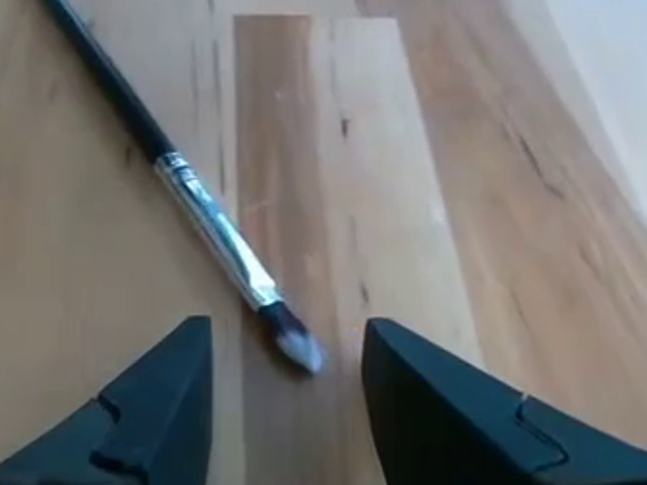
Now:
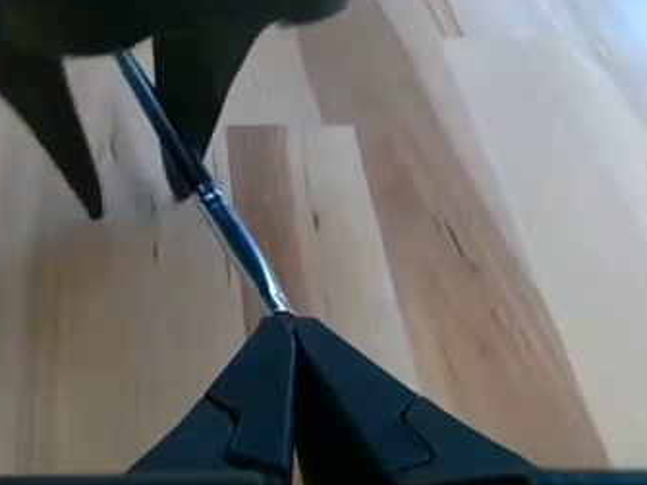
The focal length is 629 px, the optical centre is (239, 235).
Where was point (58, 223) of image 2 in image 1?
moved
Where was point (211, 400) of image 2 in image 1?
on the gripper
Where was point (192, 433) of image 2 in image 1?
on the gripper
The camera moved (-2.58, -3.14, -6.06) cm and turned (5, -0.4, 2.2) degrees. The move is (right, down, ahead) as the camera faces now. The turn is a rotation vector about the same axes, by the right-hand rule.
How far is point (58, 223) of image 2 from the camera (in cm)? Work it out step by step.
Same point in image 1: it moved, so can't triangulate
Estimated depth ≈ 18.4 cm
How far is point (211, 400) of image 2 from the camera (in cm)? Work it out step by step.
Same point in image 1: it moves with the camera, so can't triangulate
Estimated depth ≈ 7.3 cm
